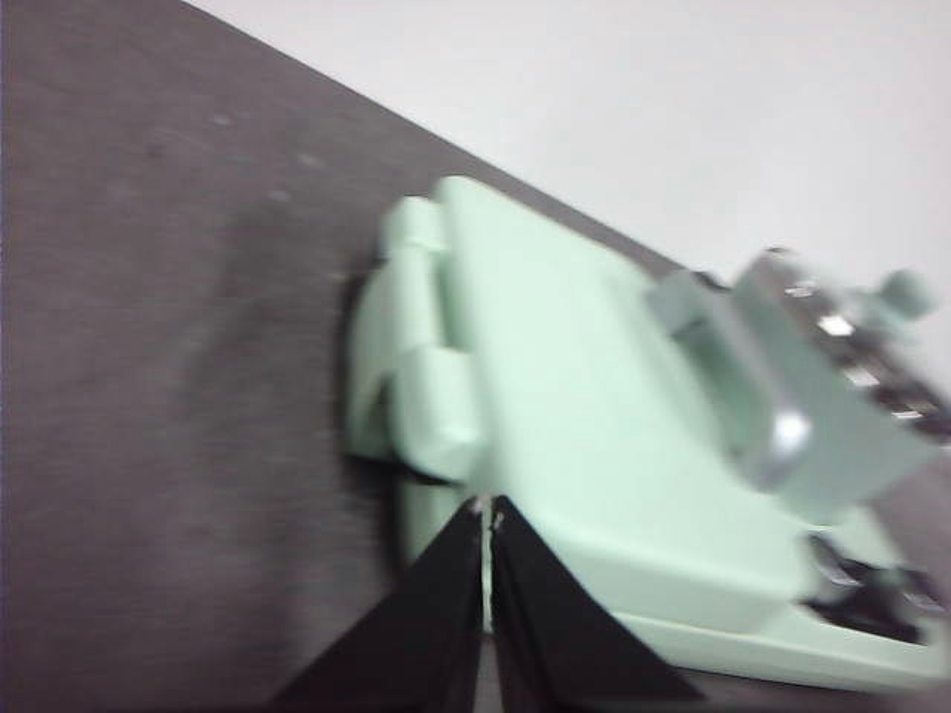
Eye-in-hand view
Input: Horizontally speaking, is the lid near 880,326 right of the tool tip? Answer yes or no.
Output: Yes
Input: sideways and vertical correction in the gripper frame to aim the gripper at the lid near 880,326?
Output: 22.7 cm to the right, 5.0 cm down
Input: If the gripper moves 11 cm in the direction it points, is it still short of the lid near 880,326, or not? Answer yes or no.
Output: Yes
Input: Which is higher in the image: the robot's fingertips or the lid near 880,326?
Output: The lid near 880,326
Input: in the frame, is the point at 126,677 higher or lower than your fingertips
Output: Lower
